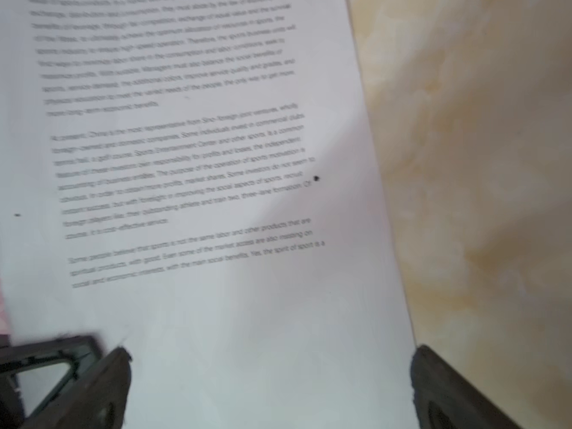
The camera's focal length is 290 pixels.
(1) What's the depth of the page near (193, 141) in this frame?
Solution: 160mm
(2) lateral/vertical alignment correction for the page near (193, 141)
Solution: 40mm to the left / 42mm up
